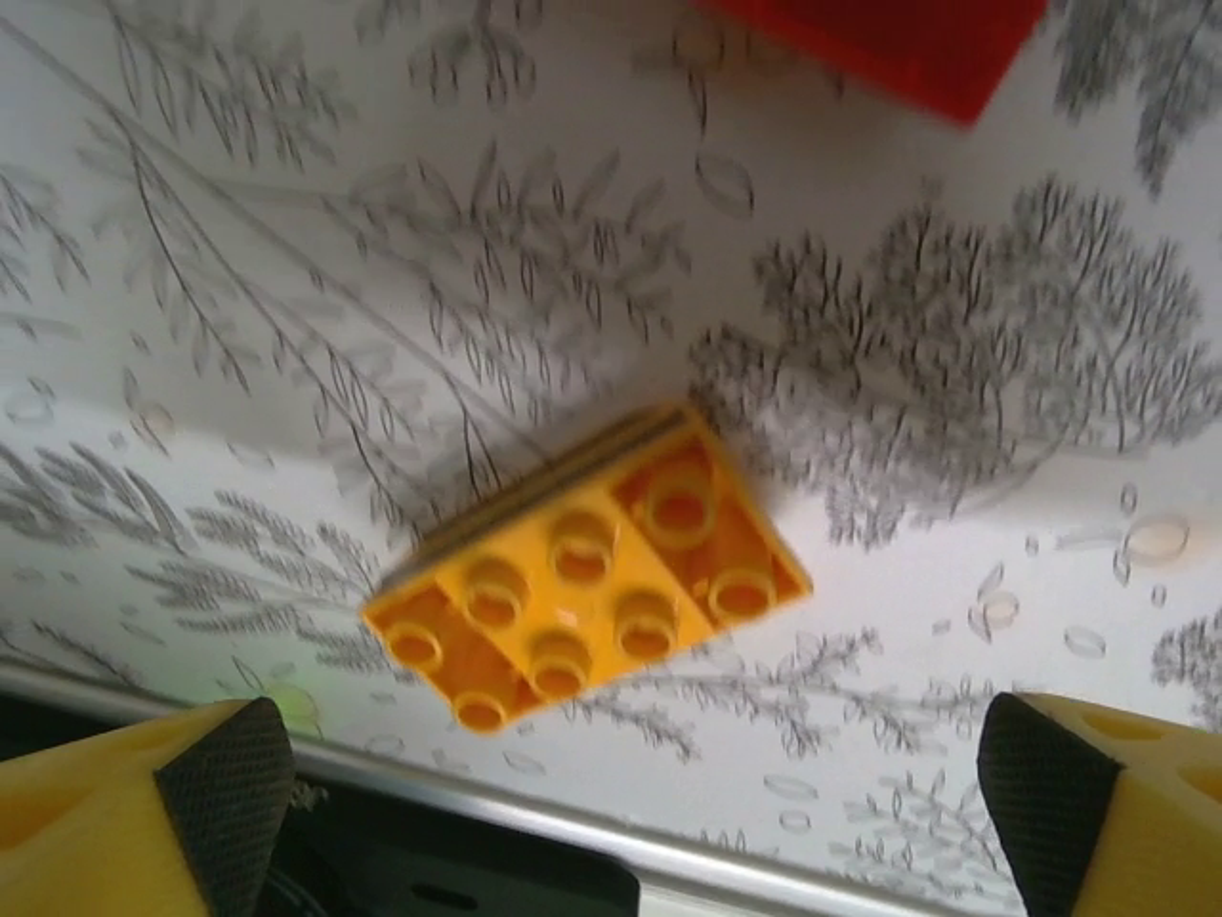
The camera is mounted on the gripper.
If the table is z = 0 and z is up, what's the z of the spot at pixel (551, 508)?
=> Relative to the table, the height of the spot at pixel (551, 508) is 1.8 centimeters.
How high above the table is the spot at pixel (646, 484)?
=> Measured up from the table, the spot at pixel (646, 484) is at 1.8 centimeters.
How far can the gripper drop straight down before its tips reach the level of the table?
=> The tool tip's height over the table is 3.9 centimeters.
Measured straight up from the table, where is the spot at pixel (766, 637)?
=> Measured up from the table, the spot at pixel (766, 637) is at 0.0 centimeters.
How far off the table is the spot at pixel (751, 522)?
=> Relative to the table, the height of the spot at pixel (751, 522) is 1.7 centimeters.
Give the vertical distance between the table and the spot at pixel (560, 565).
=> The spot at pixel (560, 565) is 2.2 centimeters above the table.
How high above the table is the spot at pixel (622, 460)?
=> Measured up from the table, the spot at pixel (622, 460) is at 1.6 centimeters.
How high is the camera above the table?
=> The camera is 10.4 centimeters above the table.
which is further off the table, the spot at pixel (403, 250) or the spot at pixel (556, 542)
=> Of the spot at pixel (403, 250) and the spot at pixel (556, 542), the spot at pixel (556, 542) is higher.
